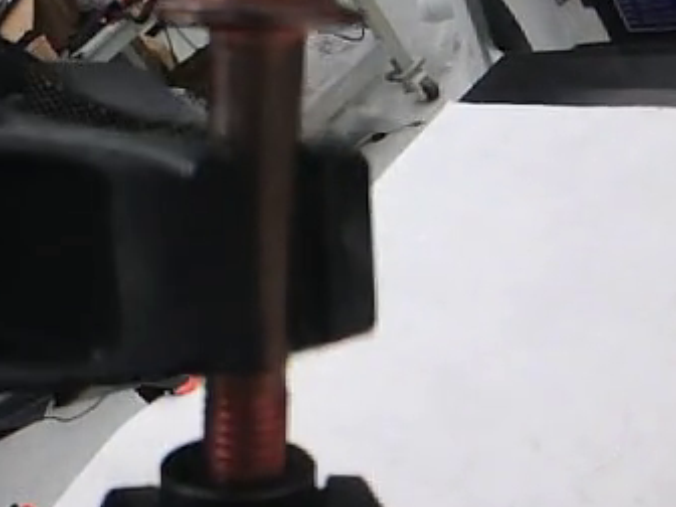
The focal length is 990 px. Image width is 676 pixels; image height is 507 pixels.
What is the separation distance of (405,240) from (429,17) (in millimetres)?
680

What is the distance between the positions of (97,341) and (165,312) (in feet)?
0.043

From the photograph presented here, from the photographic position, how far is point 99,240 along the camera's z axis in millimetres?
107

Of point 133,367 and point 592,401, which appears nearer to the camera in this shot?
point 133,367

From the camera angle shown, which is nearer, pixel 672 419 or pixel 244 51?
pixel 244 51

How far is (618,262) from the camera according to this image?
1.751 feet

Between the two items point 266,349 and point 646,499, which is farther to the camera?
point 646,499

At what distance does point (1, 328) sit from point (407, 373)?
0.445 meters

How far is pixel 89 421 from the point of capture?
7.329 ft

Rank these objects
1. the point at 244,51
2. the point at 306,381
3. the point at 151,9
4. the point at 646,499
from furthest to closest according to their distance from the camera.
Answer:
1. the point at 151,9
2. the point at 306,381
3. the point at 646,499
4. the point at 244,51

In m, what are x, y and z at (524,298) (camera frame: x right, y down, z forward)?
(0.100, 0.025, 0.551)

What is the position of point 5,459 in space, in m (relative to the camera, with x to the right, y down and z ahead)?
(-0.806, 0.501, 2.319)

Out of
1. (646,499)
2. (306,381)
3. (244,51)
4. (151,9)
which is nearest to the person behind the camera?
(244,51)

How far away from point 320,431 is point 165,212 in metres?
0.472

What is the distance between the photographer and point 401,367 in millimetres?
563

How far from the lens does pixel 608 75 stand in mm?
676

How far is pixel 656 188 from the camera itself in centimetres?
56.3

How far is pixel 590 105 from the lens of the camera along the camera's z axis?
0.663 metres

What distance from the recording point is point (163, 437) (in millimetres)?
640

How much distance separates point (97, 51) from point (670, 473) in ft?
4.617

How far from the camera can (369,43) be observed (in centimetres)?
190.1

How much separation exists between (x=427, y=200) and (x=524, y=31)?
1.908ft

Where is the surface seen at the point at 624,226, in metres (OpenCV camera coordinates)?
(0.152, -0.014, 0.553)
